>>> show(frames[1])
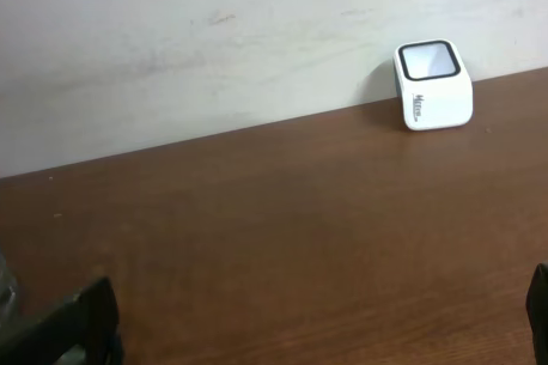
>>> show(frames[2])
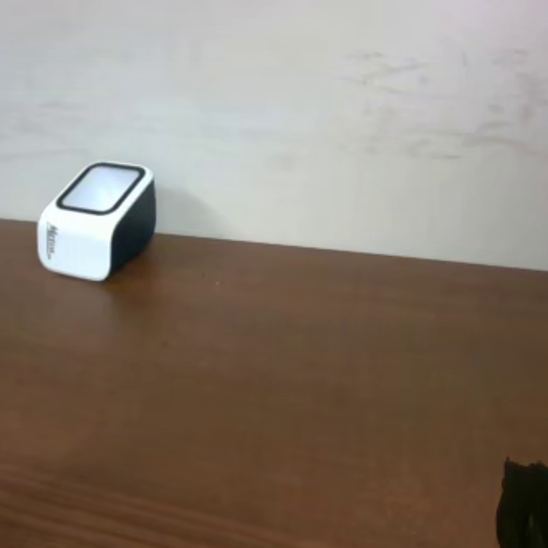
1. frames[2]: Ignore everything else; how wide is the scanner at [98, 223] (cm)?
12.6 cm.
